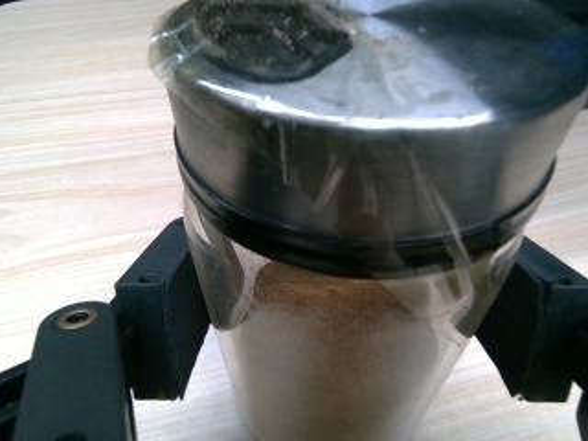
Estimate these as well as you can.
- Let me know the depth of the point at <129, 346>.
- Approximately 2.8 inches
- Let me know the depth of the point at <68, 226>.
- Approximately 7.6 inches
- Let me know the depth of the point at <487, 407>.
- Approximately 5.3 inches
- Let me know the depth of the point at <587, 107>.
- Approximately 10.5 inches
